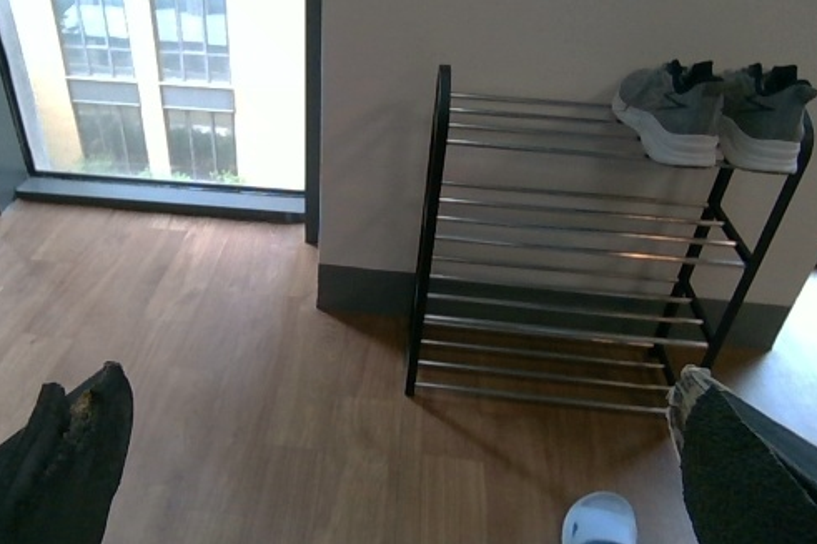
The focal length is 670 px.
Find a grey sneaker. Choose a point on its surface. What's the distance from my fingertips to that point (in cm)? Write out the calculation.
Where the fingertips would meet: pixel (394, 387), depth ≈ 10.2 cm
Grey sneaker: pixel (671, 103), depth ≈ 79.0 cm
Ahead = object depth - fingertip depth = 79.0 - 10.2 = 68.8 cm
Right of the fingertips ≈ 39.3 cm
Down from the fingertips ≈ -19.3 cm
Total distance = sqrt(ahead^2 + right^2 + down^2) = sqrt(68.8^2 + 39.3^2 + (-19.3)^2) = 81.6 cm
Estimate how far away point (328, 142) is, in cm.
104.1
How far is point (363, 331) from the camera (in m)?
1.169
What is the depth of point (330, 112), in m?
1.013
